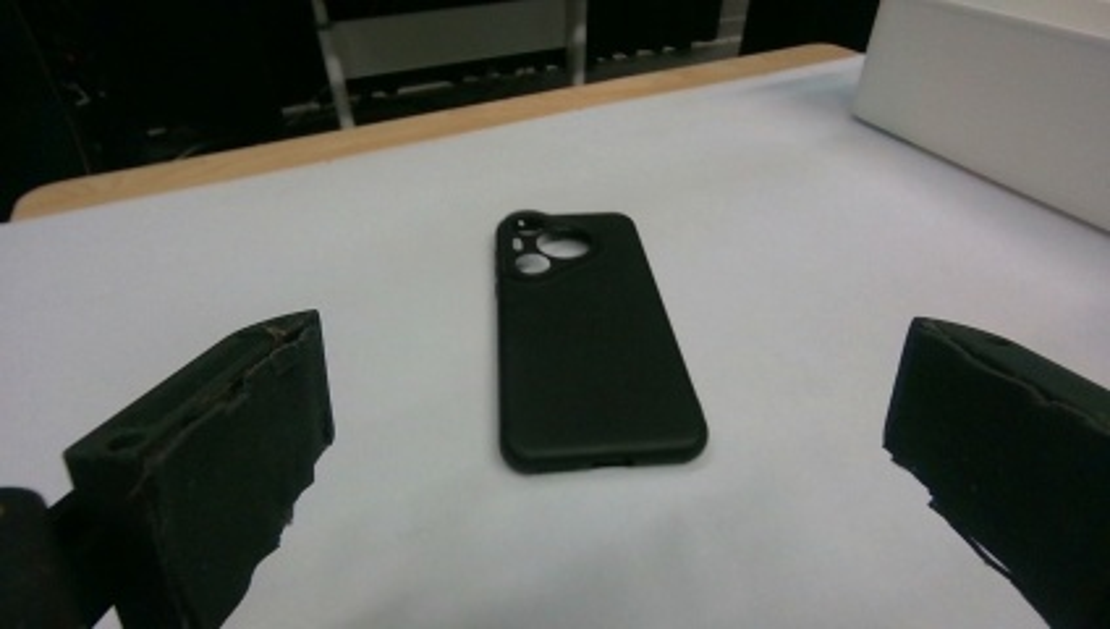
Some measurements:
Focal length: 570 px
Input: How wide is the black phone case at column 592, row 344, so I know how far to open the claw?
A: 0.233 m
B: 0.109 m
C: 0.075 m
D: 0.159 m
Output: C
